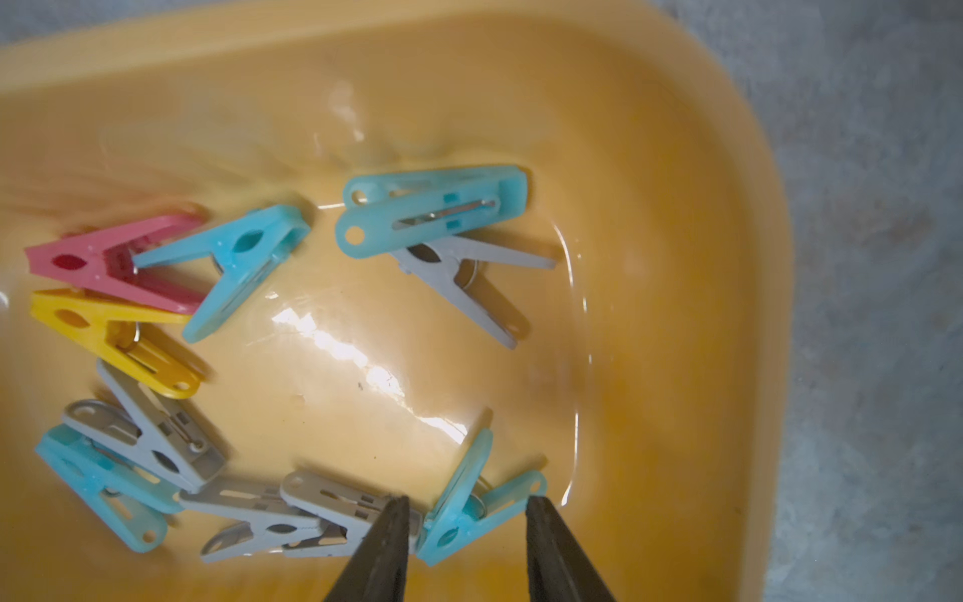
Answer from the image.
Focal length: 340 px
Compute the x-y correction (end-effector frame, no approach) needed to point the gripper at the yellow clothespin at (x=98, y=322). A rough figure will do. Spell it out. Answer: left one hundred twenty-six millimetres and up thirty-five millimetres
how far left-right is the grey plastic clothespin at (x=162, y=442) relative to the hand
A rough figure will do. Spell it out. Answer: left one hundred twelve millimetres
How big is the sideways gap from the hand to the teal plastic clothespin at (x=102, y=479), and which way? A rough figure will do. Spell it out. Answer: left one hundred forty-two millimetres
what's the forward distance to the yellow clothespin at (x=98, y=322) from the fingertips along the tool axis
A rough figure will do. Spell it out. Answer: thirty-seven millimetres
